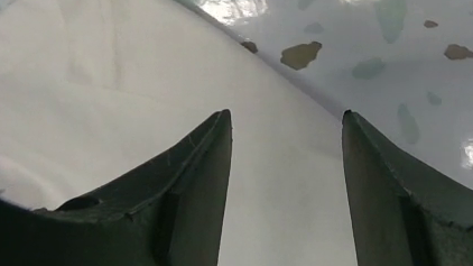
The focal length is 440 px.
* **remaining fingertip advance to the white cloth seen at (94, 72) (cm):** 5.9
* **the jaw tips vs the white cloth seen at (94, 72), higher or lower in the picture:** lower
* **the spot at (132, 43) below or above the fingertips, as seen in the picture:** above
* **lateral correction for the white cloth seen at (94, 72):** left
